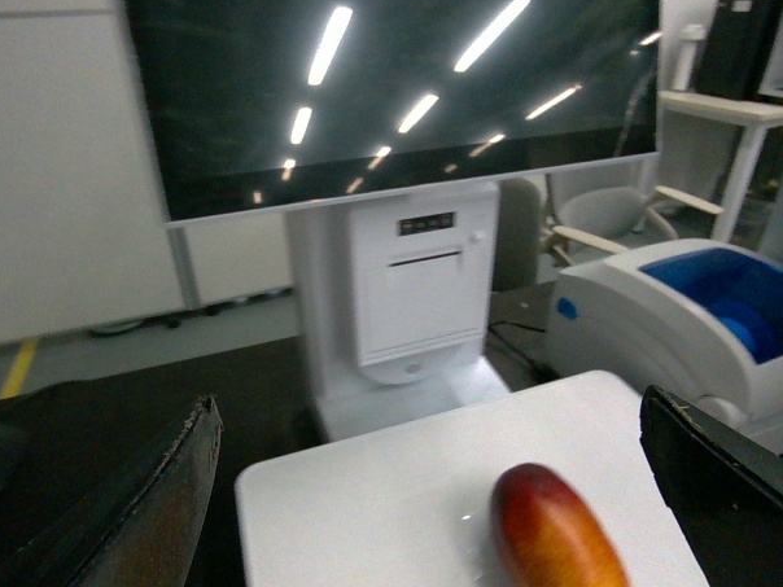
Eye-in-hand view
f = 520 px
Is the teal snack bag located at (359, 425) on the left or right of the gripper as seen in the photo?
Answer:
I don't see the teal snack bag anywhere in the frame.
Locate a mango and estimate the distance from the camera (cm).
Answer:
(556, 529), 30.2cm
